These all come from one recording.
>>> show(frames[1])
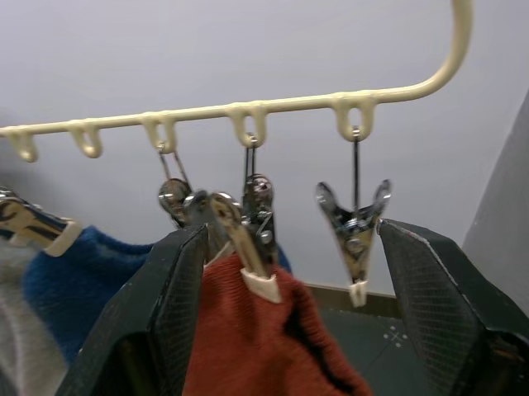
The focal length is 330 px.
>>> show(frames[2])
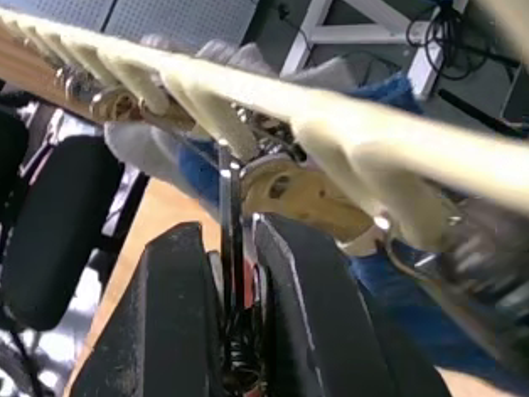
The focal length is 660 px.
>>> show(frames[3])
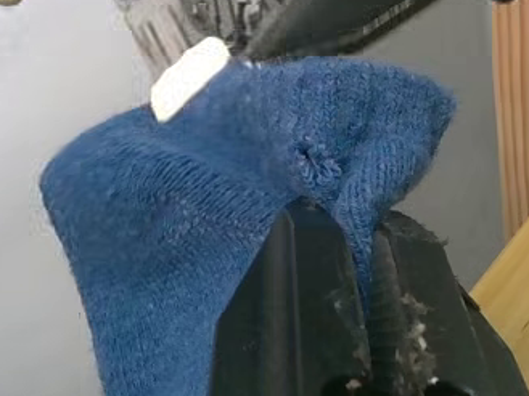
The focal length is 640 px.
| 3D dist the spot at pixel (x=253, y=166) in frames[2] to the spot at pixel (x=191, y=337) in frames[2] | 4.6 cm. |
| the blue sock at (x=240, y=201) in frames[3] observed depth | 11.6 cm. |
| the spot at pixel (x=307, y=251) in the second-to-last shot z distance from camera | 8.3 cm. |
